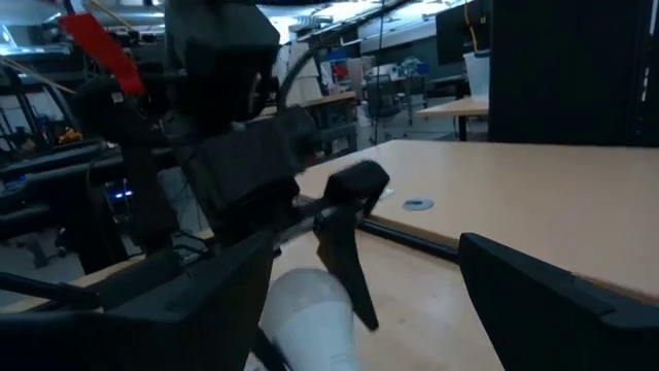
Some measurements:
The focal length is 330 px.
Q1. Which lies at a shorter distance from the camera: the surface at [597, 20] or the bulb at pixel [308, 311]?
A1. The bulb at pixel [308, 311].

